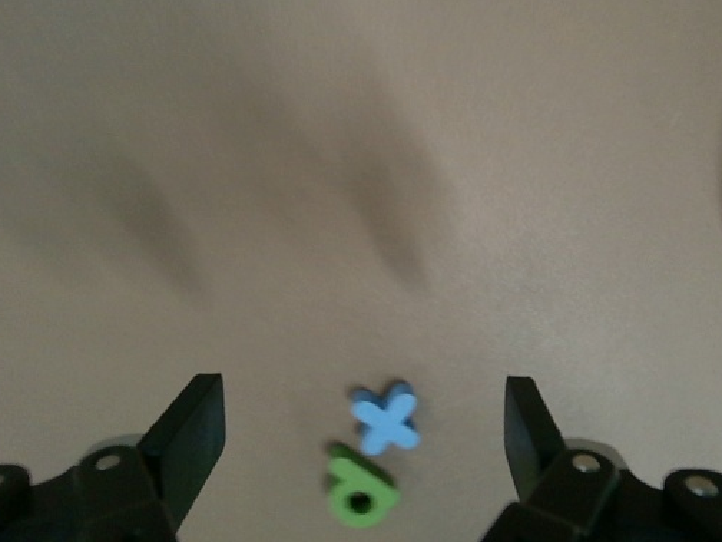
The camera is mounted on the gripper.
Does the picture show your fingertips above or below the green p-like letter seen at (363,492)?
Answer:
above
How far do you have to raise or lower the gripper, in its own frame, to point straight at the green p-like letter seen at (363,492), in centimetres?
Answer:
down by 6 cm
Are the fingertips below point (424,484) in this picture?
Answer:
no
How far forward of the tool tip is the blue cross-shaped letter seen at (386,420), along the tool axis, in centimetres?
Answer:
5 cm
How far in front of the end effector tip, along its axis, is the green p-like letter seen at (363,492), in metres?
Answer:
0.06 m
